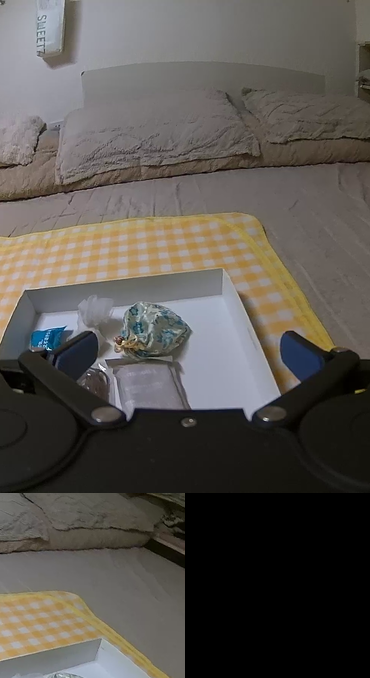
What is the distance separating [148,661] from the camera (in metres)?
0.547

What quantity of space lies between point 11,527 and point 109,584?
0.403m

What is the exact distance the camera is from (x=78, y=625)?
1.953 ft

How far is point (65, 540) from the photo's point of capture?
43.69 inches

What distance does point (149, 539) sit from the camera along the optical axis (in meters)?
1.571

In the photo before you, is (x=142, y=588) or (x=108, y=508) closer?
(x=142, y=588)

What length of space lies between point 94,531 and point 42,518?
265 millimetres

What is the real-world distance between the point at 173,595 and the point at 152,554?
0.578 meters

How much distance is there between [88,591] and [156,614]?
0.217 m

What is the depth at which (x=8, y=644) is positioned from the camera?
1.484 ft

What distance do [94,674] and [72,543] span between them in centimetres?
77.3

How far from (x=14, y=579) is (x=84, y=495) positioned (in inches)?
30.30

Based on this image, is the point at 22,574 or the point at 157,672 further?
the point at 22,574

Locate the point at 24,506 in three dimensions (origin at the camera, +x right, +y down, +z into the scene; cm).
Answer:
(-25.1, -32.5, 101.7)

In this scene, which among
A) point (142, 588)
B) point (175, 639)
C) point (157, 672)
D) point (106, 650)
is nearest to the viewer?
point (106, 650)

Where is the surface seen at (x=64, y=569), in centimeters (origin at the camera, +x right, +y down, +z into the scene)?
(-9.4, -5.7, 91.5)

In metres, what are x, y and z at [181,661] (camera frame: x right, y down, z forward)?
(0.216, 0.164, 0.587)

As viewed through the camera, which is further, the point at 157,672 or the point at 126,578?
the point at 126,578

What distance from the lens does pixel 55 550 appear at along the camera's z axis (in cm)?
108.5

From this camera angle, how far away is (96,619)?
0.649 m

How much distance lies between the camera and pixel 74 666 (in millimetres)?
448

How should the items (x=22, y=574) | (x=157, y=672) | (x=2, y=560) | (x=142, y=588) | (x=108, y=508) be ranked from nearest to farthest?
1. (x=157, y=672)
2. (x=22, y=574)
3. (x=2, y=560)
4. (x=142, y=588)
5. (x=108, y=508)

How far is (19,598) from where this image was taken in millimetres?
619
